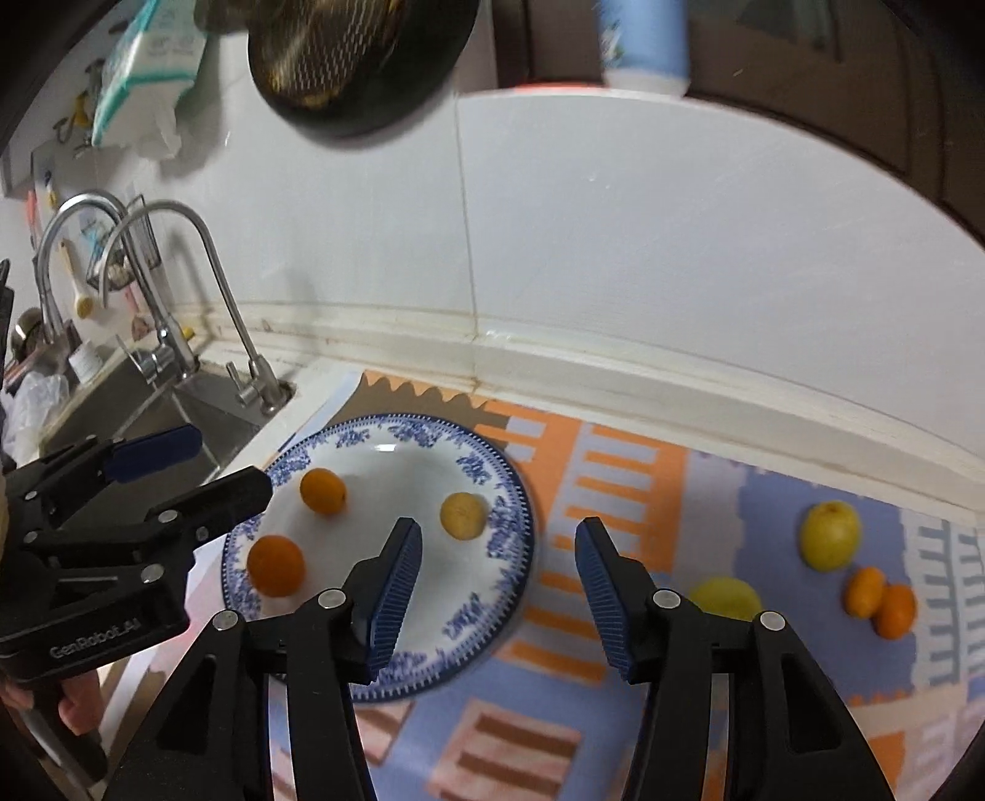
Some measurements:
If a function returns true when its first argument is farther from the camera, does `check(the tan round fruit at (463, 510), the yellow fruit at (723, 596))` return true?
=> Yes.
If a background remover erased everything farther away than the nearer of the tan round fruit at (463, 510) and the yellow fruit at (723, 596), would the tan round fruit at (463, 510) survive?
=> No.
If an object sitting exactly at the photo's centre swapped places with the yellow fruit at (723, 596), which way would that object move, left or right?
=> Right.
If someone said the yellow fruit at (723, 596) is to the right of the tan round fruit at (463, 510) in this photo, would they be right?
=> Yes.
